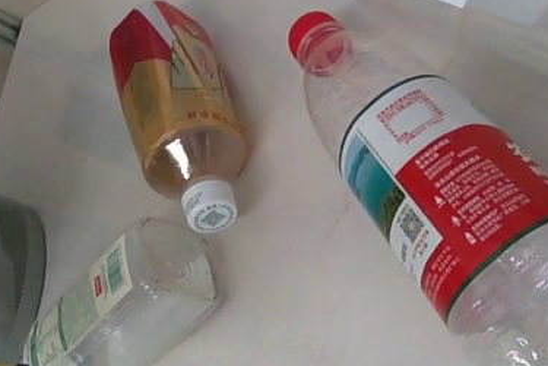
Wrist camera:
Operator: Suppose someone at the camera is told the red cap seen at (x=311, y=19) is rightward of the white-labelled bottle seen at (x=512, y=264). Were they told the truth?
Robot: no
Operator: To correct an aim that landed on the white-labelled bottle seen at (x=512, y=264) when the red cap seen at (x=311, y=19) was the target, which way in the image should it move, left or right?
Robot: left
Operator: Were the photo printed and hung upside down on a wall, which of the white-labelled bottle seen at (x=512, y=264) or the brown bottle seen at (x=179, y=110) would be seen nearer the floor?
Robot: the brown bottle
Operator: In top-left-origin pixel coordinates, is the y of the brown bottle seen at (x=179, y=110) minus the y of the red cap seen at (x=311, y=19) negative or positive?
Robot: positive
